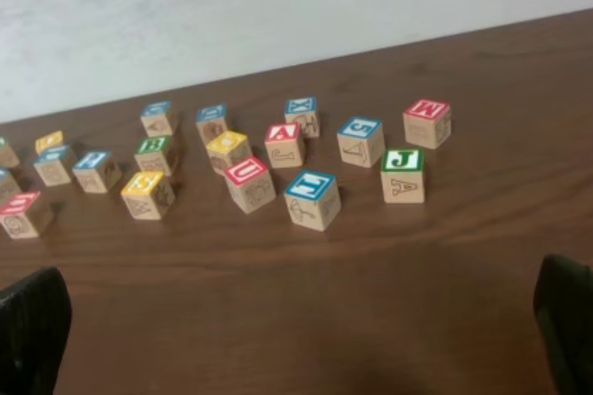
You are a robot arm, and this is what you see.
Estimate the left/right move needed to align the gripper with the animal-picture cube at 313,193. Answer in cm. Answer: Right: 1.5 cm
What's the range from the camera to the animal-picture cube at 313,193? Answer in cm. Answer: 33.7 cm
